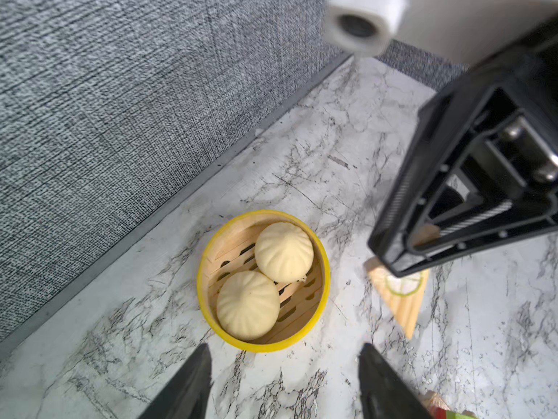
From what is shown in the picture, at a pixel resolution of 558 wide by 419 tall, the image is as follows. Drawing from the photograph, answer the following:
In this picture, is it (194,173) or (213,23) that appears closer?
(213,23)

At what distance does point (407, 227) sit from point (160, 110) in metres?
0.356

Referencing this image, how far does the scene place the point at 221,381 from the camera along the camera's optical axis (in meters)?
0.298

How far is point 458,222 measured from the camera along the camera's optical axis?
125mm

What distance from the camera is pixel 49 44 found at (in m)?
0.235

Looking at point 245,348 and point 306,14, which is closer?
point 245,348

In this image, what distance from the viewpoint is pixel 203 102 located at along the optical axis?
15.59 inches

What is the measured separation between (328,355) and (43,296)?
412mm

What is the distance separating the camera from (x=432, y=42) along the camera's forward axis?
117mm

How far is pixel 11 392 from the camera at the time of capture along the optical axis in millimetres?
296

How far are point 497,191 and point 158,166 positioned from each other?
409 mm

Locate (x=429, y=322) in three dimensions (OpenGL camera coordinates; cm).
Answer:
(20.7, -14.5, -32.6)

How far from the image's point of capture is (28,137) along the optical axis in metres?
0.256

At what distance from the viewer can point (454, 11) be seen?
0.100 m

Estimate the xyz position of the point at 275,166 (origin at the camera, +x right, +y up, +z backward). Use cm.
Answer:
(-0.5, 7.2, -44.3)

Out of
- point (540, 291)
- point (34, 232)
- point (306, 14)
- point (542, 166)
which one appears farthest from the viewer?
point (306, 14)

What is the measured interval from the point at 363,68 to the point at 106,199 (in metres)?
0.565

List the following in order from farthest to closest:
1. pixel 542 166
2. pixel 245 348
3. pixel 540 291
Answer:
1. pixel 540 291
2. pixel 245 348
3. pixel 542 166

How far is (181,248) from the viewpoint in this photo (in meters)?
0.375

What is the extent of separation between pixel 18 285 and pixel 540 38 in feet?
1.710

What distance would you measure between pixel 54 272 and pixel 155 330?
172 mm

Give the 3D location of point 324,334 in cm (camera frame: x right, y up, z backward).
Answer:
(6.1, -15.7, -32.1)

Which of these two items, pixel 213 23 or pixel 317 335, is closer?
pixel 317 335
